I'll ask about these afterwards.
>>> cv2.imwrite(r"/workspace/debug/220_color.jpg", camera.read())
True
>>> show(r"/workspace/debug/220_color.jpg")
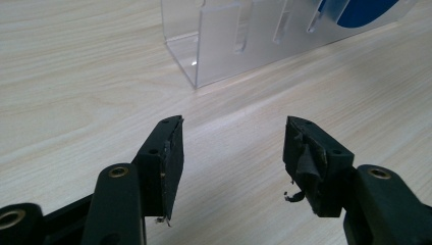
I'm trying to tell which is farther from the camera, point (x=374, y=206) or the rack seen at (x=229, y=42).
The rack seen at (x=229, y=42) is further away.
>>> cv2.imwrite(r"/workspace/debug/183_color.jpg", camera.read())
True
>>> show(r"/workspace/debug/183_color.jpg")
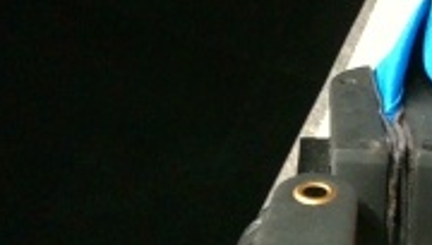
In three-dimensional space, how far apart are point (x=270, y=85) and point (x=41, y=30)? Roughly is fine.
The distance is about 53 cm.
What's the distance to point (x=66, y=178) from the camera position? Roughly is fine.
The depth is 131 cm.
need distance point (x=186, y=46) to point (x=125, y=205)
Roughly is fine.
Straight line: 44 cm.
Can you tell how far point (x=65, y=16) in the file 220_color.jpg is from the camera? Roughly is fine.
It's about 21 cm away.
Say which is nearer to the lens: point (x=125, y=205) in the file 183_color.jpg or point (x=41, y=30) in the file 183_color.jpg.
Point (x=41, y=30) in the file 183_color.jpg sits closer.
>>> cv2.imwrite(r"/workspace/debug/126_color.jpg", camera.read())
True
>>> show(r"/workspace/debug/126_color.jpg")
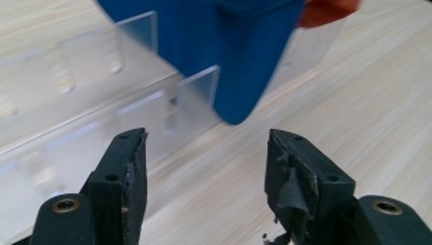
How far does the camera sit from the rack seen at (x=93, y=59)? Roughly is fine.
Looks like 20 cm.
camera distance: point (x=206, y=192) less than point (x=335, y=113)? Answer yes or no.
yes
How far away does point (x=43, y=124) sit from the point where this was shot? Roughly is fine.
Its depth is about 20 cm.
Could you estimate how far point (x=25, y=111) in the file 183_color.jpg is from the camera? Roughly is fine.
120 cm.
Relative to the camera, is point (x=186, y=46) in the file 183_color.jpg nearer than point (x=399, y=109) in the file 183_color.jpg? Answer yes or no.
no
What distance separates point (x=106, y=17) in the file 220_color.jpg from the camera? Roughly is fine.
Estimated at 22 cm.
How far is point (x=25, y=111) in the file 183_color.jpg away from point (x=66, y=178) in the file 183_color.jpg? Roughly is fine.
Somewhere around 20 cm.
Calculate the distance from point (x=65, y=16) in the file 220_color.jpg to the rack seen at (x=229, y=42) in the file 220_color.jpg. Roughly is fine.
Around 17 cm.
